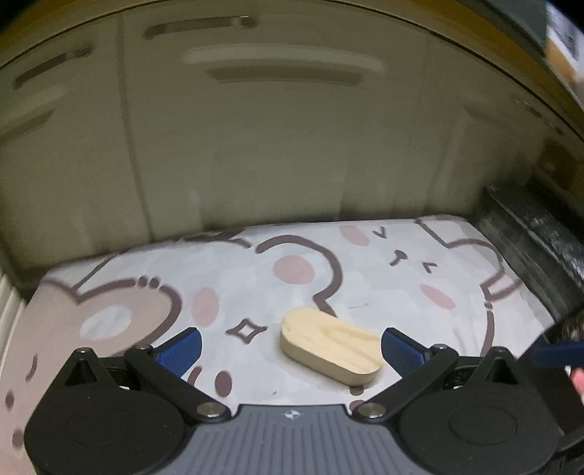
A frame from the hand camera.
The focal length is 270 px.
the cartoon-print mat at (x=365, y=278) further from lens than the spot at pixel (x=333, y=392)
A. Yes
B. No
A.
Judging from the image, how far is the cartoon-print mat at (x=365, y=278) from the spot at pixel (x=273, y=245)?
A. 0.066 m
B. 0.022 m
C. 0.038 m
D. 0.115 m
D.
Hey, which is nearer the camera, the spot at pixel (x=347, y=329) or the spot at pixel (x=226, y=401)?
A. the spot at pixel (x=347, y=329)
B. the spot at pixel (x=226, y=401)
B.
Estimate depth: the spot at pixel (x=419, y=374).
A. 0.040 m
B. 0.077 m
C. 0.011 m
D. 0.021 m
B.
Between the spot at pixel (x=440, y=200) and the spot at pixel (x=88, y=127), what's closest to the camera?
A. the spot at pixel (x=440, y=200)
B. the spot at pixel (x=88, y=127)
B.
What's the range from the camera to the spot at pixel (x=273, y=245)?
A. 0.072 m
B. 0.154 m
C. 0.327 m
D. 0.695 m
C.
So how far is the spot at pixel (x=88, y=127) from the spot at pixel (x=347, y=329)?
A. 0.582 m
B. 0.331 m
B.
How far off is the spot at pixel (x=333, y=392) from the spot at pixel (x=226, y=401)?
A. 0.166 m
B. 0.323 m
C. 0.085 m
C.
